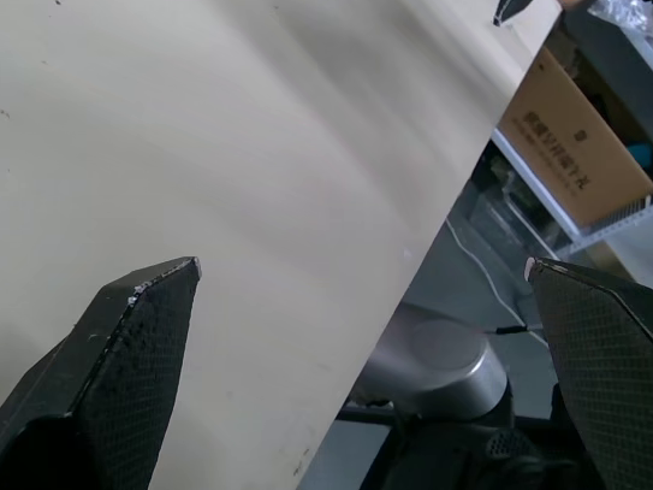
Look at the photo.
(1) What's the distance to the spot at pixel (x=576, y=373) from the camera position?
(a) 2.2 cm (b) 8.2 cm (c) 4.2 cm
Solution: b
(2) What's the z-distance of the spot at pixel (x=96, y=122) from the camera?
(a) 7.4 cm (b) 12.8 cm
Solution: b
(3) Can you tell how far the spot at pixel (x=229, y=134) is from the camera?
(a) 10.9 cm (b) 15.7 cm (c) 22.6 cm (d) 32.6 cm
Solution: b
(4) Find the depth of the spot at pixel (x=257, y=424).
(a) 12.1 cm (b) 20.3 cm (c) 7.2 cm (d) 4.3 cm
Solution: a
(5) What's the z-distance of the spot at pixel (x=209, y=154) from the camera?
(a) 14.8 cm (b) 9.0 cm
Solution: a
